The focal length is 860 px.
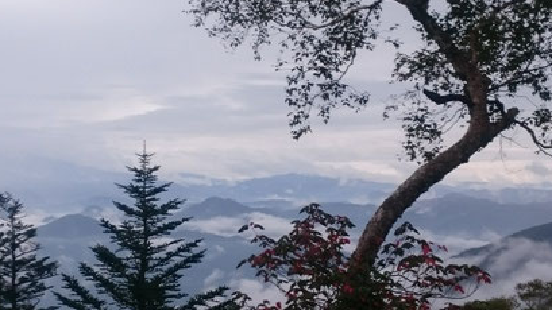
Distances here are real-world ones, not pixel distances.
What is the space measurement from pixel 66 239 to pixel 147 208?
35090mm

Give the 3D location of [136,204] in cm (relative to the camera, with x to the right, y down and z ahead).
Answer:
(-215, 76, 1318)

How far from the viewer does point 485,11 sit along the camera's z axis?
25.6 feet

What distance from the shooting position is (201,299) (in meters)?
12.9

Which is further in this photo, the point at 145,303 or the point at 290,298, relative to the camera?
the point at 145,303

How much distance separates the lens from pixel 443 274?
5.54 m

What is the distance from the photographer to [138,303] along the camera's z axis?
1209cm

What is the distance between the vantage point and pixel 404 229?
5.87m

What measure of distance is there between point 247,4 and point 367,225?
9.10 feet

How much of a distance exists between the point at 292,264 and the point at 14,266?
23330 mm

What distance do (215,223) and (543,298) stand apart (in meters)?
9.08

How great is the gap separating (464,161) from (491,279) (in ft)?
5.13

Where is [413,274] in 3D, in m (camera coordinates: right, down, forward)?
(0.89, 0.77, 5.52)

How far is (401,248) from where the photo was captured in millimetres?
5778

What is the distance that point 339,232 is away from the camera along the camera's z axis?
587 centimetres

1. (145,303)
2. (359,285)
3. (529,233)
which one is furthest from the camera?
(529,233)

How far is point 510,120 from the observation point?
304 inches

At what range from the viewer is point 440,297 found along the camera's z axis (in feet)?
18.3

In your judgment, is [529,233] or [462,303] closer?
[462,303]

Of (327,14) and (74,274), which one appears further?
(74,274)

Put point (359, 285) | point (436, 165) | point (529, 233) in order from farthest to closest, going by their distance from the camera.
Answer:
point (529, 233) → point (436, 165) → point (359, 285)

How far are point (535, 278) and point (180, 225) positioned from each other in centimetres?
922

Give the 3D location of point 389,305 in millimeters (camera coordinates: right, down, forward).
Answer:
(691, 918, 5208)
